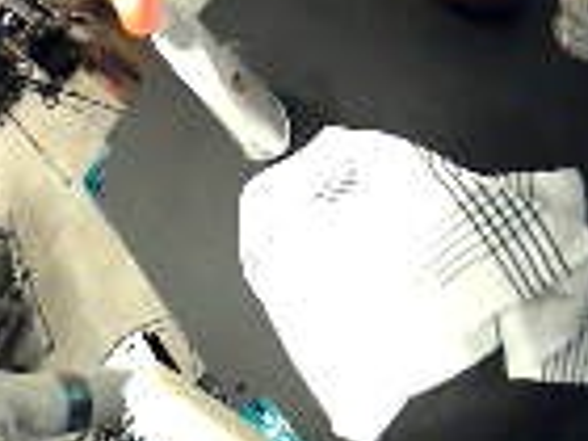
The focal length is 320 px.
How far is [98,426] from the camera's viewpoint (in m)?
0.354

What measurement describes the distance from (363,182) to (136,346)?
0.436 meters

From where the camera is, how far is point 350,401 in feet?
0.974

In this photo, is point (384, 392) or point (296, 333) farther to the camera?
point (296, 333)

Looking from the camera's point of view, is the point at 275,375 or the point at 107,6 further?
the point at 107,6

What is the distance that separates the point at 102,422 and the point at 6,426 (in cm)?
16.6

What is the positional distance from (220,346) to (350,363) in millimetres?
160

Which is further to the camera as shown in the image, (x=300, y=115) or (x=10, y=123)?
(x=10, y=123)

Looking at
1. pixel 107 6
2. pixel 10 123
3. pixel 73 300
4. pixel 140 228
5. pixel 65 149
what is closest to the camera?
pixel 140 228

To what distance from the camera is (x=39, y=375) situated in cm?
30.1

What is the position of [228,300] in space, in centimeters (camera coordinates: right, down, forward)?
(-7.7, 10.0, 38.9)

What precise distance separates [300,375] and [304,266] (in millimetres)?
120

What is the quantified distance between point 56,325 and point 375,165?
194.8 cm

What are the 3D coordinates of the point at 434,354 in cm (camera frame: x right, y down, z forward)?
(14.0, 12.1, 29.3)

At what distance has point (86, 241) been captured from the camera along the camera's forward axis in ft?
5.054

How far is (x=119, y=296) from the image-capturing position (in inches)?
53.56

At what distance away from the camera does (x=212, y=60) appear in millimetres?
261

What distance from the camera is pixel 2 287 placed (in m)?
1.749

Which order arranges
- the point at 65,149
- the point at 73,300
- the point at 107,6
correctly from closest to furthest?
the point at 107,6 < the point at 73,300 < the point at 65,149

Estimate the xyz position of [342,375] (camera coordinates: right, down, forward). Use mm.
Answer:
(56, 151, 310)

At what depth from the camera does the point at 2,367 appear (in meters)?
1.534

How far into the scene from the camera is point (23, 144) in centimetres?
219.1

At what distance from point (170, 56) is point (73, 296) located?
5.741ft
